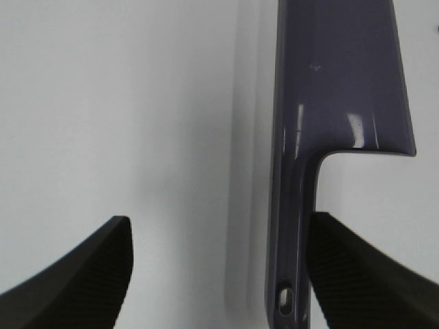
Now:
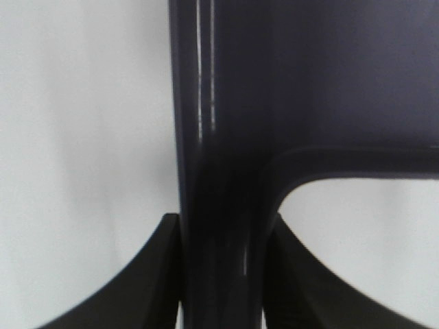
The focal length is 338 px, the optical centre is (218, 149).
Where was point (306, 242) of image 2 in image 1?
[338, 216]
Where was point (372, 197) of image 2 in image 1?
[381, 185]
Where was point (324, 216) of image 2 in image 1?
[349, 197]
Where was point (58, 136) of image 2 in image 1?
[180, 130]
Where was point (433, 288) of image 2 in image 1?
[427, 258]
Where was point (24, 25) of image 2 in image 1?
[169, 60]
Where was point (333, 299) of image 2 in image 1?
on the gripper
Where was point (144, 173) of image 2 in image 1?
[232, 158]
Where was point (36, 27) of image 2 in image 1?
[176, 61]
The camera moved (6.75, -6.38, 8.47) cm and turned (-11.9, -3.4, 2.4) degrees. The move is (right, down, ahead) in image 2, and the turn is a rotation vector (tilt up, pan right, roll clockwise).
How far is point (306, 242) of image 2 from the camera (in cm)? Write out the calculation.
Same point in image 1: (338, 216)
Lens distortion: small
Corrected for the turn = (338, 216) rotated by (11.9, 3.4, -2.4) degrees = (360, 140)
Shift in y = 140 - 242 = -102 px
Pixels from centre = 140 - 149 = -9 px
Depth = (focal length * move down - pixels from centre * move ahead) / shift = (338 * (-6.38) - (-9) * 8.47) / (-102) = (-2156.44 - (-76.23)) / (-102) = -2080.21 / (-102) = 20.4 cm
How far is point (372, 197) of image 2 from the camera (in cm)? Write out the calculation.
Same point in image 1: (381, 185)
Lens distortion: small
Corrected for the turn = (381, 185) rotated by (11.9, 3.4, -2.4) degrees = (407, 107)
Shift in y = 107 - 197 = -90 px
Pixels from centre = 107 - 149 = -42 px
Depth = (focal length * move down - pixels from centre * move ahead) / shift = (338 * (-6.38) - (-42) * 8.47) / (-90) = (-2156.44 - (-355.74)) / (-90) = -1800.7 / (-90) = 20.0 cm
